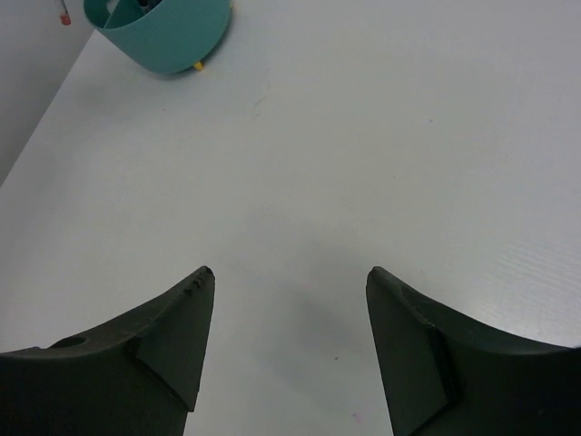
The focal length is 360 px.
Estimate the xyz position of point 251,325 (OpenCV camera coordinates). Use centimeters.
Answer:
(-3.9, 9.5, 32.1)

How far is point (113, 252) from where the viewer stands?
40.6 cm

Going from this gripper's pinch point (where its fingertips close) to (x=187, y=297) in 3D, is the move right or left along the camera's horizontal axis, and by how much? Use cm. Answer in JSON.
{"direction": "left", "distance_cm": 3.1}

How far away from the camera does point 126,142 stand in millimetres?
448

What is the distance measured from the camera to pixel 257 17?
16.70 inches

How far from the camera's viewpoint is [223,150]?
38.7 cm

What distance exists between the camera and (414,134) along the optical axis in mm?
315

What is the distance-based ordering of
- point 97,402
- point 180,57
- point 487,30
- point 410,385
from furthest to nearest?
point 180,57 → point 487,30 → point 410,385 → point 97,402

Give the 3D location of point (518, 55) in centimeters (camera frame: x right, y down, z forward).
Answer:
(19.1, -14.0, 30.1)

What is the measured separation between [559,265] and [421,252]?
9.3 cm

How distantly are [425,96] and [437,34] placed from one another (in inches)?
2.60

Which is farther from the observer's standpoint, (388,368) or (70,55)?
(70,55)

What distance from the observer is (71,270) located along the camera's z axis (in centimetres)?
42.2

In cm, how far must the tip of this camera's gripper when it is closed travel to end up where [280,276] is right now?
17.8

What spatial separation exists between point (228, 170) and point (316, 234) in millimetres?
124

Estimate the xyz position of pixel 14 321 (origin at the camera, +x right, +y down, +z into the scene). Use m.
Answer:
(-0.344, 0.124, 0.434)

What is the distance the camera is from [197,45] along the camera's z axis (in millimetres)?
399

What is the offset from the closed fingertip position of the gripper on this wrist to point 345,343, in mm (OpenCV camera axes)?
(43, 76, 139)

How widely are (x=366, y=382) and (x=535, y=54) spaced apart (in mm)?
303

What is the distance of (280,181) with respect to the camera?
351 mm

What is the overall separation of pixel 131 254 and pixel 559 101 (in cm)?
42.9

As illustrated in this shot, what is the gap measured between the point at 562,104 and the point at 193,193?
13.51 inches

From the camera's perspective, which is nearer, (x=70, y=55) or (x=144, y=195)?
(x=144, y=195)

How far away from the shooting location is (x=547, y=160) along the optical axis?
0.889 ft

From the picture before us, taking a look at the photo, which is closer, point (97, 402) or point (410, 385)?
point (97, 402)

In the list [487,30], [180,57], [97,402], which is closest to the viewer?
[97,402]

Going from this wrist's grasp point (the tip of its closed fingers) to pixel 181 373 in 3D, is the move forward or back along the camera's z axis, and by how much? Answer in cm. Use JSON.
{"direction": "back", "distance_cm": 4.4}
